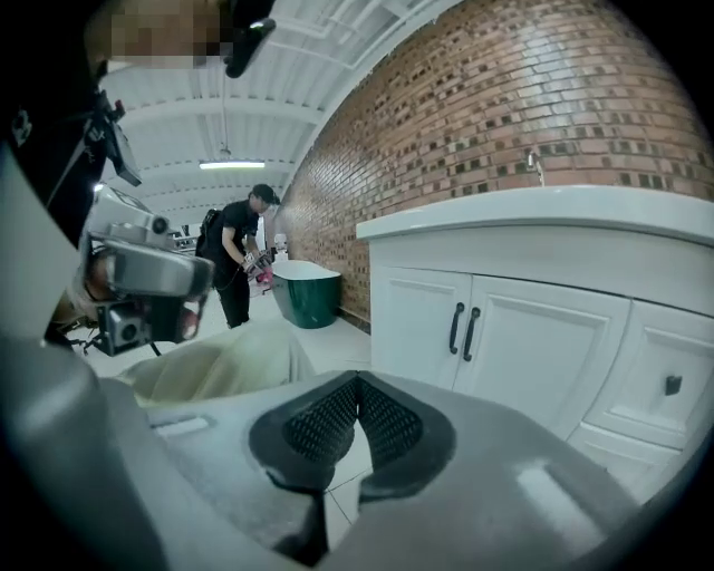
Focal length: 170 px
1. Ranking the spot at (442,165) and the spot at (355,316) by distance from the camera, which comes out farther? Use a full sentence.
For the spot at (442,165) versus the spot at (355,316), the deeper object is the spot at (355,316).
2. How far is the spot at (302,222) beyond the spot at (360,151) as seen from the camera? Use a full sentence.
The depth of the spot at (302,222) exceeds that of the spot at (360,151) by 1.51 meters.
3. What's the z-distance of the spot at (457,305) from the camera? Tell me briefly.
The depth of the spot at (457,305) is 0.34 meters.
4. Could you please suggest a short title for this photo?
Gripper view of a bathroom display
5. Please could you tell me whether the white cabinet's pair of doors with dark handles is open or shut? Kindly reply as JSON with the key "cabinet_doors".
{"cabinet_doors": "shut"}
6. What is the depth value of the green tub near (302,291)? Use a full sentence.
In this image, the depth of the green tub near (302,291) is roughly 1.55 meters.
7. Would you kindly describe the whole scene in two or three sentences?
This wide-angle view from a gripper shows a bright room with a white ceiling, a brick-patterned wall and a white vanity with a basin tap on the right. In the background, someone in dark clothes and a cap leans over a freestanding bathtub that is dark green outside. Another person, close to the camera on the left, is partly visible beside a grey handheld device.
